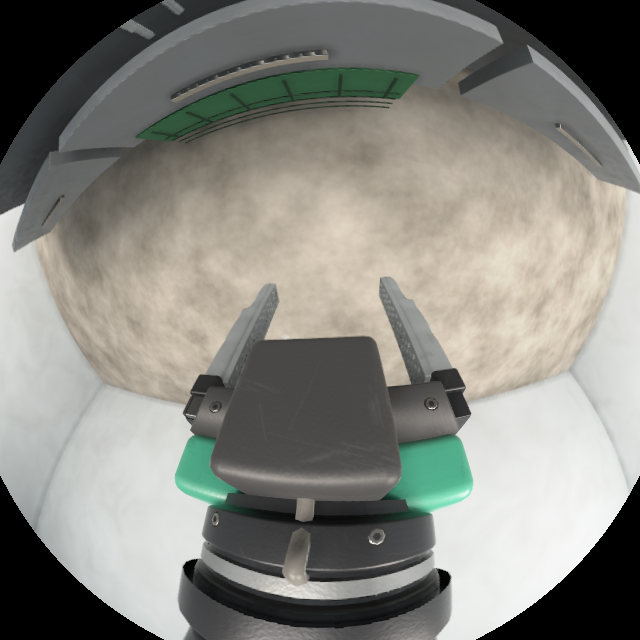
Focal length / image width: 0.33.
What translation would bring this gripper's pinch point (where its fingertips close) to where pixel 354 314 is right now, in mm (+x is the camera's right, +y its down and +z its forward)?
(123, 4, 628)

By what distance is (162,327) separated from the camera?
2.914 ft

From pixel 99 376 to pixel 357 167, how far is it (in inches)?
110.87

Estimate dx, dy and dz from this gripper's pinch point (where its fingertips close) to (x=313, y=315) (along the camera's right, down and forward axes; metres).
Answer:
(-0.031, 0.007, 0.640)

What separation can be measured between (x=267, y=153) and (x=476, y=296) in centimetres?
92.1

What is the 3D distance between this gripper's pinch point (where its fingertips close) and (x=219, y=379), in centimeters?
11.0

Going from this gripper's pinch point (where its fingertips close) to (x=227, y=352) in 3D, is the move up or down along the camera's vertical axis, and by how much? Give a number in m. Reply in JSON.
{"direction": "down", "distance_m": 0.040}

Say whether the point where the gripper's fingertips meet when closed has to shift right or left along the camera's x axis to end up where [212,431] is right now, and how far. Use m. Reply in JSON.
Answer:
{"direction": "left", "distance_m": 0.038}

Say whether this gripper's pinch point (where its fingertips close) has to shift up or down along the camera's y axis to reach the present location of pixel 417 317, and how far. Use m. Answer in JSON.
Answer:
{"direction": "down", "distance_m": 0.023}

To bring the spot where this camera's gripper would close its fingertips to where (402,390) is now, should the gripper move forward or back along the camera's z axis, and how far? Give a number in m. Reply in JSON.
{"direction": "back", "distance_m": 0.106}

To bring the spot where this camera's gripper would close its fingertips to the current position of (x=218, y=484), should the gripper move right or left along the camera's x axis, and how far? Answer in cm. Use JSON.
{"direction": "left", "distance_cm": 3.2}

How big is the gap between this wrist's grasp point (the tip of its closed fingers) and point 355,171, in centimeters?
54.9

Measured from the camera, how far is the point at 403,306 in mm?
119

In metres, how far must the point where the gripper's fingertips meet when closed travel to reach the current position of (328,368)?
0.129

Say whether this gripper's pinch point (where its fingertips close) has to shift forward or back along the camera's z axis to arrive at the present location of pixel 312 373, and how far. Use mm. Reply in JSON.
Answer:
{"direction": "back", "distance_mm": 125}

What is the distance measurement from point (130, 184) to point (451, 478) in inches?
42.76

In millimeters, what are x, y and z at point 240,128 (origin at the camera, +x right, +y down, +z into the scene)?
(-243, -585, 436)

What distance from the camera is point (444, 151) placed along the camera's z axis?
0.440 m

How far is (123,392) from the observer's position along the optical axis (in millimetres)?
1355

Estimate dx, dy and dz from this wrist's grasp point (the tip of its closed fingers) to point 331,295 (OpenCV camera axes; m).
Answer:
(0.034, -0.062, 0.589)
